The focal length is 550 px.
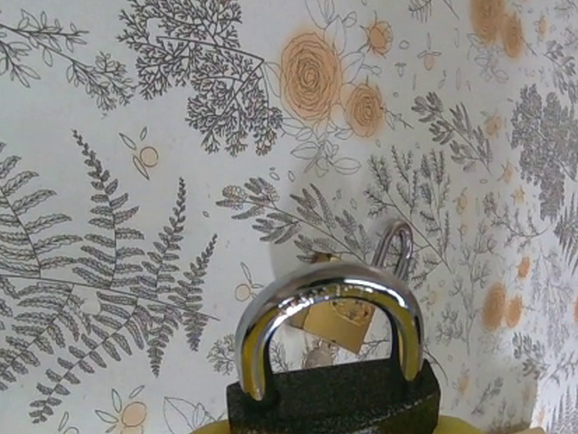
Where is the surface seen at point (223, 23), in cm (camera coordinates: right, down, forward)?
(-2.6, -7.6, 22.3)

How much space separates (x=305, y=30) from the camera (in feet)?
0.831

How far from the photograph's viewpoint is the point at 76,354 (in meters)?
0.195

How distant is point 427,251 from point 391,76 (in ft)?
0.370

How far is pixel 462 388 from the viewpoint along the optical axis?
39.9 centimetres

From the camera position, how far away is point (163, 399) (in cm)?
22.1

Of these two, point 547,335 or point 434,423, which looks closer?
point 434,423

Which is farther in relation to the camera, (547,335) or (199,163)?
(547,335)

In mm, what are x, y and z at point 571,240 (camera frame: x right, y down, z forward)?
(281, 23, 521)

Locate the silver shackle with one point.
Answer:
[326,304]

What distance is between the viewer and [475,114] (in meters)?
0.365

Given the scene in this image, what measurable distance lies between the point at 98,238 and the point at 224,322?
68mm

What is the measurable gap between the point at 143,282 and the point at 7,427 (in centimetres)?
6.5

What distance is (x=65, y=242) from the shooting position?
0.622 feet

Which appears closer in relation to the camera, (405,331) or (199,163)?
(405,331)

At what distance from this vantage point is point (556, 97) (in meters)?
0.454

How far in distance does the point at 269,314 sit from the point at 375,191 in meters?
0.233

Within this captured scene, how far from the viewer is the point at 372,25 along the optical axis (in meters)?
0.284
